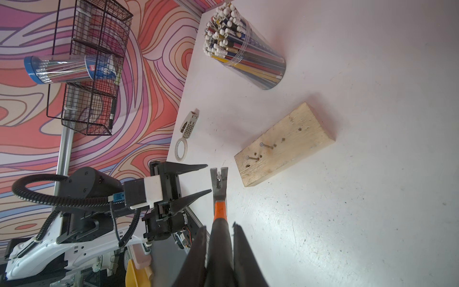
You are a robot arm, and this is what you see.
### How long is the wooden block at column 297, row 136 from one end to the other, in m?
0.199 metres

